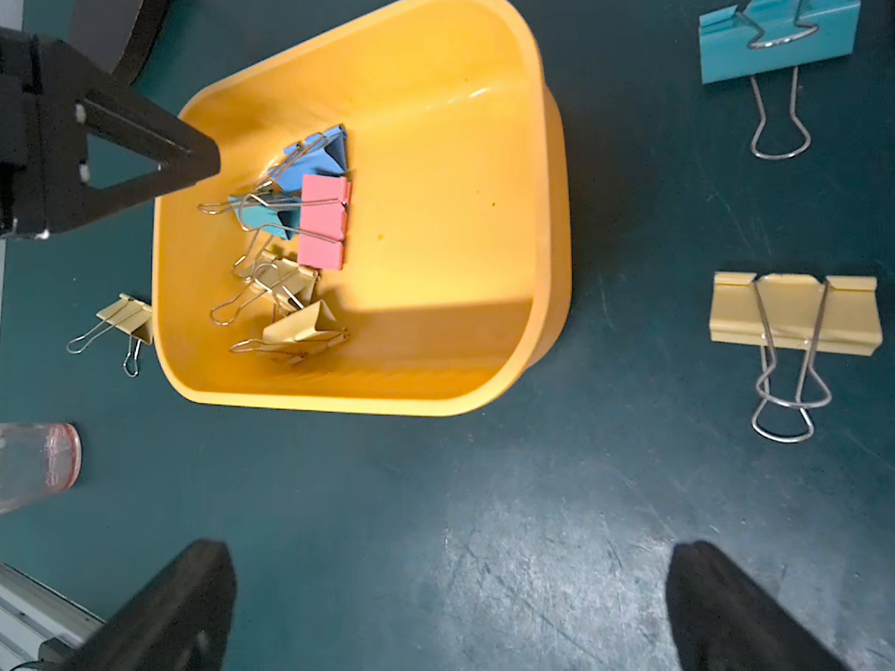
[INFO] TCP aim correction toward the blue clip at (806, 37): right 138 millimeters, up 79 millimeters
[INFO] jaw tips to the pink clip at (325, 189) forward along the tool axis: 233 millimeters
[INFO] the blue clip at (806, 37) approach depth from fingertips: 151 millimeters
